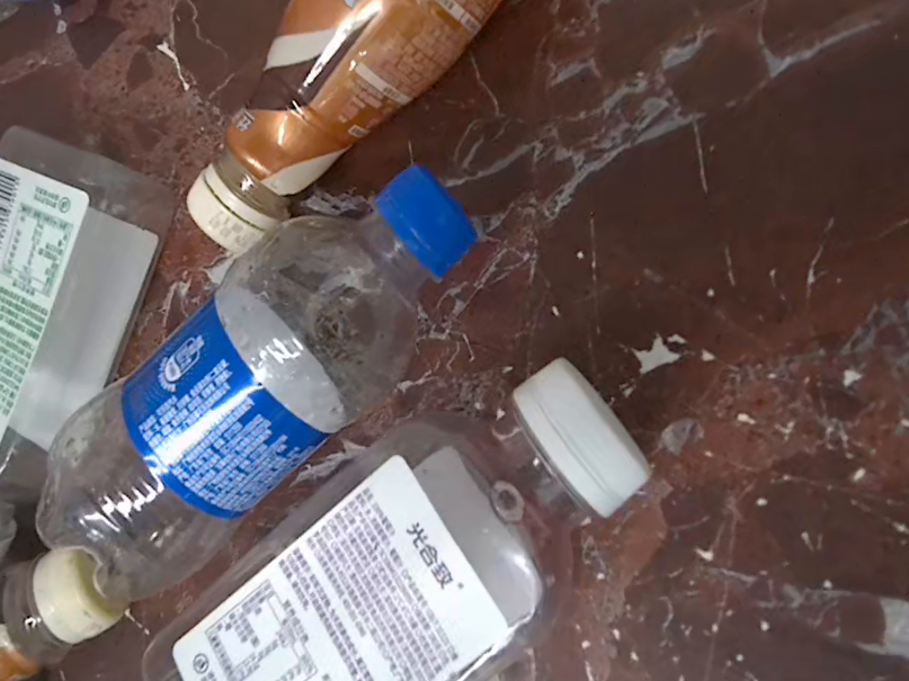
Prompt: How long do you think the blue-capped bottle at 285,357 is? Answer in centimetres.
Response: 15.6 centimetres

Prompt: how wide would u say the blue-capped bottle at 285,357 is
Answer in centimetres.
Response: 5.2 centimetres

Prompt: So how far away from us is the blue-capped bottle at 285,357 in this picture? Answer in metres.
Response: 0.219 metres

